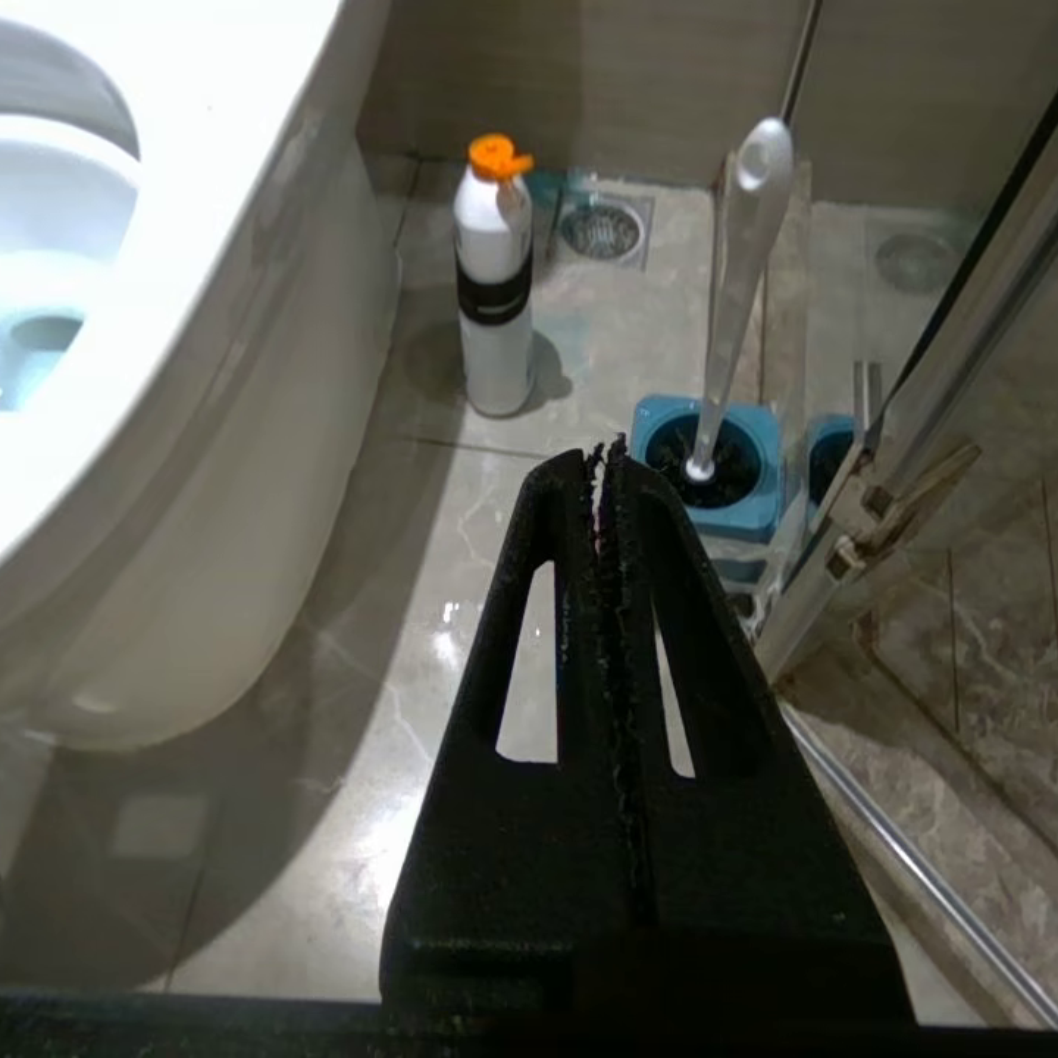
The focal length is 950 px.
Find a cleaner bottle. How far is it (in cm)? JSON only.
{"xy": [495, 278], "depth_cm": 71.2}
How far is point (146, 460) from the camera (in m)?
0.417
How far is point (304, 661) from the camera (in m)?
0.768
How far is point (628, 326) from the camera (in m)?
0.922
